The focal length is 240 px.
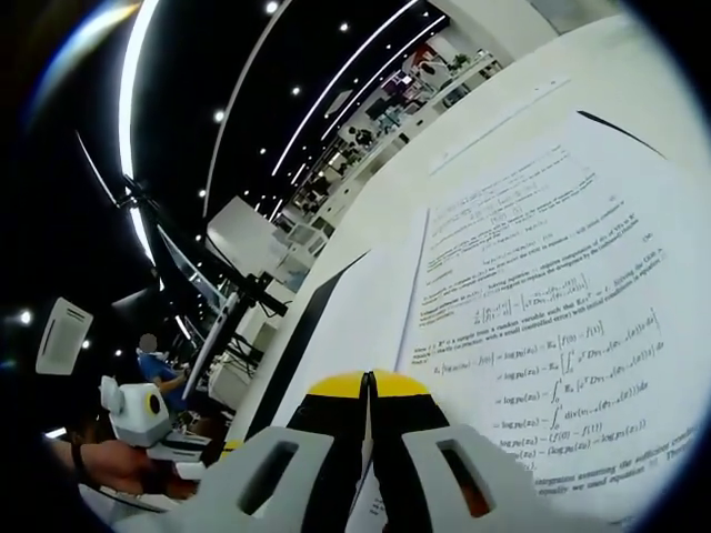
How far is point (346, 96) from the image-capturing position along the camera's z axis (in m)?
4.879

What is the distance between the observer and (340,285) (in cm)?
33.0

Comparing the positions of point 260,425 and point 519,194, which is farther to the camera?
point 260,425

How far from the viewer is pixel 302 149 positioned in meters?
5.209

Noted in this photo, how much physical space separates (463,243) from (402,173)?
41.9cm

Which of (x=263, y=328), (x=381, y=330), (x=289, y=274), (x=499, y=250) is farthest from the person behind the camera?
(x=289, y=274)

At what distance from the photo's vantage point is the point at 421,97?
3421 millimetres

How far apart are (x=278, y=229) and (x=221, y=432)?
337.9 cm

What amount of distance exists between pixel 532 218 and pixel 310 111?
18.447 feet

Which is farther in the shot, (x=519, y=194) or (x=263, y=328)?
(x=263, y=328)

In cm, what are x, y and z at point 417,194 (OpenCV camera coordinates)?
(7.8, -11.4, 32.8)

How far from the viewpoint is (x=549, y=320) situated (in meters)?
0.068

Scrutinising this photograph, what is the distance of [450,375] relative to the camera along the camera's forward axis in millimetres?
93

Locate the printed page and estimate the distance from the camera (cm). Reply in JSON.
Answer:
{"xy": [533, 334], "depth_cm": 7.1}

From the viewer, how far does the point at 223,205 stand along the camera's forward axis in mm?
4367

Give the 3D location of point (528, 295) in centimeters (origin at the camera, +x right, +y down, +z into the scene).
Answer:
(7.1, 1.1, 8.4)

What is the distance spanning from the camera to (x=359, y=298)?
0.796ft

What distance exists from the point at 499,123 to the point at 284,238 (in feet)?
12.673
